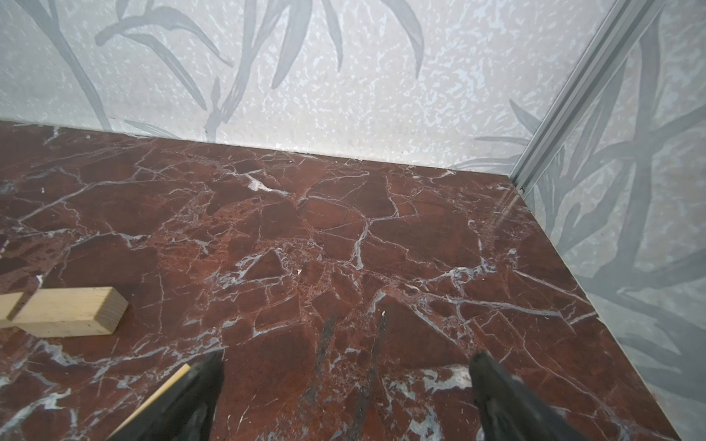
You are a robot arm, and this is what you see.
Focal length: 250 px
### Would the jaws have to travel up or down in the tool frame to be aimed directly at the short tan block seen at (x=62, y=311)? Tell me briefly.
You'd move down.

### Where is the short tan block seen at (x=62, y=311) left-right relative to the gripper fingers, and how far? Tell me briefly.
It's 23.3 cm left.

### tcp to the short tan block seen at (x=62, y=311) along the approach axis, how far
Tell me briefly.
About 9.5 cm, forward only.

